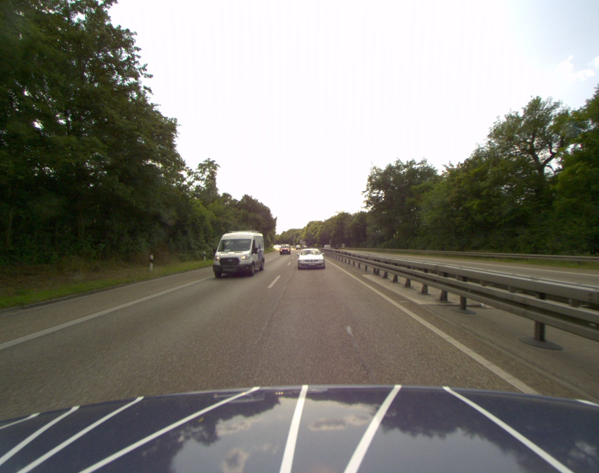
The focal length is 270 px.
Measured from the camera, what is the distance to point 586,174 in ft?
60.9

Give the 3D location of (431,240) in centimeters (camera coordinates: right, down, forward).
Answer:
(2060, 74, 4227)

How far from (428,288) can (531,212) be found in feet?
83.5

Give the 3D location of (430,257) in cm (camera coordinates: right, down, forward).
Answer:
(1653, 267, 3402)

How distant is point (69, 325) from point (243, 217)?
5547 centimetres

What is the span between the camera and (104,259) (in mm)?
16015

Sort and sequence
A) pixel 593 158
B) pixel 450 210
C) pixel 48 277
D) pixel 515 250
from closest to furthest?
pixel 48 277, pixel 593 158, pixel 515 250, pixel 450 210

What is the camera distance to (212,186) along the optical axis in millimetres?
53675

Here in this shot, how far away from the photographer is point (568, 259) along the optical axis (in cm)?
1758

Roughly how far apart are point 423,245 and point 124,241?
4117 centimetres

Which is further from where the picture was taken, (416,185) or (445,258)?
(416,185)

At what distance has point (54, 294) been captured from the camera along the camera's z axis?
988 centimetres

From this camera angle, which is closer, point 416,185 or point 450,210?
point 450,210

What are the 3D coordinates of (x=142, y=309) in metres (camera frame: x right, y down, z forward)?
(-4.43, 2.08, 7.79)

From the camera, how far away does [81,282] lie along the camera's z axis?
12076 mm

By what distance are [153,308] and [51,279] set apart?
23.9ft

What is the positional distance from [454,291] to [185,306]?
9420 mm

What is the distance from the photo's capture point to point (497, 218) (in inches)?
1059

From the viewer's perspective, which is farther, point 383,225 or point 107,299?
point 383,225

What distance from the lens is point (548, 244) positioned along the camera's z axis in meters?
21.8

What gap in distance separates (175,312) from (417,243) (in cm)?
4599

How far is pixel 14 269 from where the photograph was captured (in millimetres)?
11146

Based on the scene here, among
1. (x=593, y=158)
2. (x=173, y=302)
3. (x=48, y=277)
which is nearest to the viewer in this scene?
(x=173, y=302)
